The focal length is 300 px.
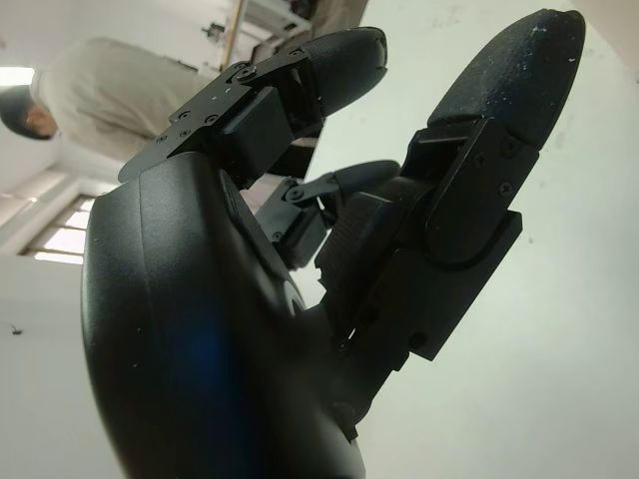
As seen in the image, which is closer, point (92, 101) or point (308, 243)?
point (308, 243)

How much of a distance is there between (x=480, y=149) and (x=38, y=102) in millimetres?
1271

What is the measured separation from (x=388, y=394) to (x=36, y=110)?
1.261 meters

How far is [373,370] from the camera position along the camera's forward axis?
6.6 cm

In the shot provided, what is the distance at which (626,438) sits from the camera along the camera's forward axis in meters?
0.141

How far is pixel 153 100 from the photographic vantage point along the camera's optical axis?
913 mm

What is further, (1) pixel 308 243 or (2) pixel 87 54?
(2) pixel 87 54

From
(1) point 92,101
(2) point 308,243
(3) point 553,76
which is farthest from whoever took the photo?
(1) point 92,101

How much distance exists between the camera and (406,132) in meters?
0.364

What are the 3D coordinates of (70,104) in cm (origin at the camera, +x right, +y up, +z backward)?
(-70.7, 37.3, -85.7)

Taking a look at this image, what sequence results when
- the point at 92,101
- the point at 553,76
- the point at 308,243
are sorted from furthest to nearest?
the point at 92,101 → the point at 308,243 → the point at 553,76

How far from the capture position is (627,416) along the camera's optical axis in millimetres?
144

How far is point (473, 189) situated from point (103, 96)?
43.42 inches

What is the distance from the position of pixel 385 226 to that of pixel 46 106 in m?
1.238

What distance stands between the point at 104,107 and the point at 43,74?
0.233 m

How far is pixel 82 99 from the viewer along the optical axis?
0.859 metres

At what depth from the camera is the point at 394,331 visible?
66mm

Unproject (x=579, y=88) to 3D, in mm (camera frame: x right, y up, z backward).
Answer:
(192, 103, -208)

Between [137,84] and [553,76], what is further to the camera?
[137,84]

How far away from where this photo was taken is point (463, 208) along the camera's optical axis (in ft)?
0.213

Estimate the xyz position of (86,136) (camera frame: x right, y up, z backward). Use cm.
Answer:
(-68.1, 28.8, -88.9)

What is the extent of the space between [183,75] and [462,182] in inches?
44.63

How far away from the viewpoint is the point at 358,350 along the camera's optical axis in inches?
2.57
